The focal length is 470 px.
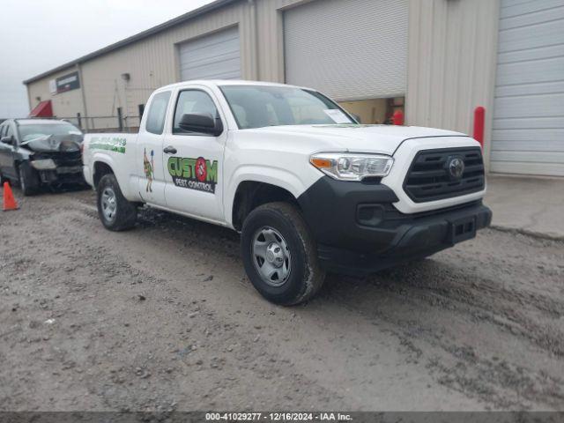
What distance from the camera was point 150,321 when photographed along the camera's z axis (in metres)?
3.91

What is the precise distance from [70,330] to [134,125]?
62.5ft

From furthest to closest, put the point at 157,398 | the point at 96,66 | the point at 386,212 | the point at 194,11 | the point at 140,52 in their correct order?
the point at 96,66 > the point at 140,52 > the point at 194,11 > the point at 386,212 > the point at 157,398

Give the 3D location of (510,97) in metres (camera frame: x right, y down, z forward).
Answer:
(4.52, -2.25, 9.26)

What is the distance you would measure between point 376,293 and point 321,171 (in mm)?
1485

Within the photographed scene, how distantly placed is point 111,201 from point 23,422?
4568 mm

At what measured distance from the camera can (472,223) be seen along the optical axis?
3875mm

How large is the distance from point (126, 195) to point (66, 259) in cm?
121

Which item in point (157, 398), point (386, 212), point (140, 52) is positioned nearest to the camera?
point (157, 398)

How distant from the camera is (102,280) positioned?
490cm

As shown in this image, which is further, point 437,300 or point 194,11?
point 194,11

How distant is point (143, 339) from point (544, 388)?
9.05 ft

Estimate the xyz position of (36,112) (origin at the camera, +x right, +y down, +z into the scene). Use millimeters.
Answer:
(-18003, -7272, 34375)

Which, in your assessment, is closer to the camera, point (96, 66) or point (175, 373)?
point (175, 373)

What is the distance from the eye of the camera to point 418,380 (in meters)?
2.98

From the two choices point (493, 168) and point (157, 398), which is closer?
point (157, 398)

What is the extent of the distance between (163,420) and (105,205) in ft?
16.4

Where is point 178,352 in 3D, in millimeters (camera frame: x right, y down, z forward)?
(-747, 1020, 3381)

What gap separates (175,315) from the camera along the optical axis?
4.01m

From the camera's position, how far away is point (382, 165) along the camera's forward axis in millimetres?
3484

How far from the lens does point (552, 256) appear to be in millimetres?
5230

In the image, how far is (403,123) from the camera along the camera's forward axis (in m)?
11.1

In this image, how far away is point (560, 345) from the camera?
10.9ft
